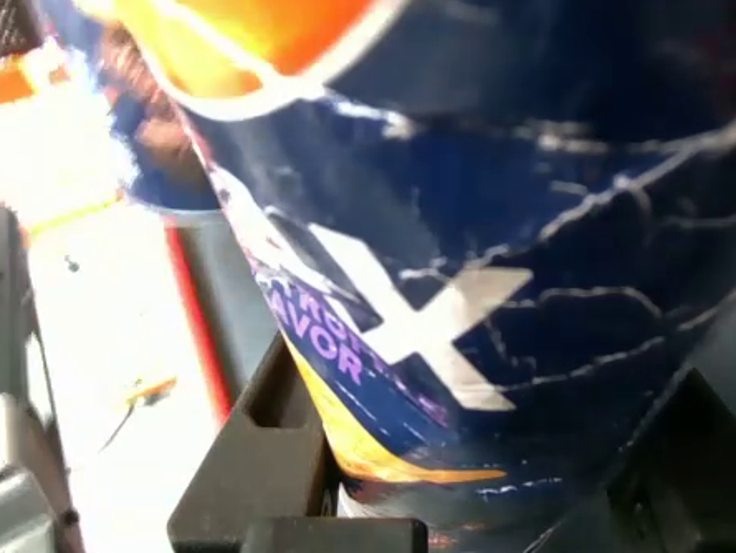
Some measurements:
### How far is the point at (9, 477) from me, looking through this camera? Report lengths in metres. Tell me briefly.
Approximately 0.317 meters.

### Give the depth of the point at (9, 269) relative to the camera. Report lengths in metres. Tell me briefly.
Close to 0.423 meters.

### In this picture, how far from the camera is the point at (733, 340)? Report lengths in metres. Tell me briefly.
Estimated at 0.199 meters.

